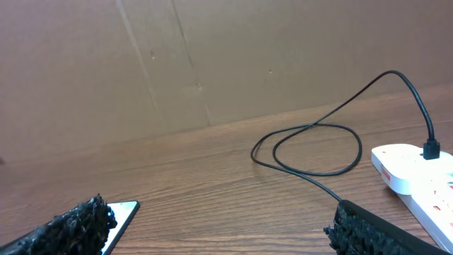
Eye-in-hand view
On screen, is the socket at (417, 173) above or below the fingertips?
Above.

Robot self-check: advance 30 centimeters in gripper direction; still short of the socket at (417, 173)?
No.

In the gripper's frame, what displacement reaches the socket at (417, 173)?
Right: 21.3 centimeters; down: 8.1 centimeters; forward: 13.7 centimeters.

